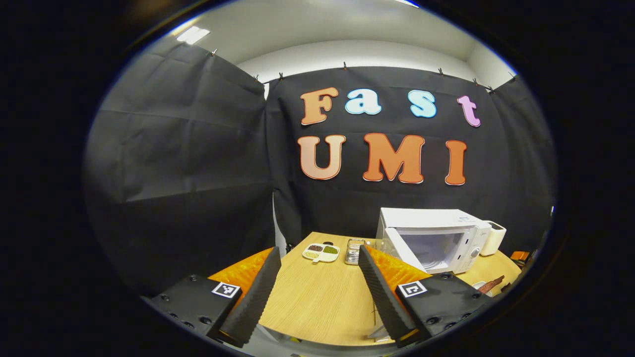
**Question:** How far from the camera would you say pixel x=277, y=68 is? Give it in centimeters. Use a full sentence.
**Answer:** Pixel x=277, y=68 sits 107.7cm from the camera.

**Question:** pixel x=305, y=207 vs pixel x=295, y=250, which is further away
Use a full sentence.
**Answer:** Depth comparison of pixel x=305, y=207 and pixel x=295, y=250: the farther is pixel x=305, y=207.

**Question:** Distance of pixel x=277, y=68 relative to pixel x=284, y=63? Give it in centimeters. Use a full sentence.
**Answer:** A string stretched from pixel x=284, y=63 to pixel x=277, y=68 would measure 8.3cm.

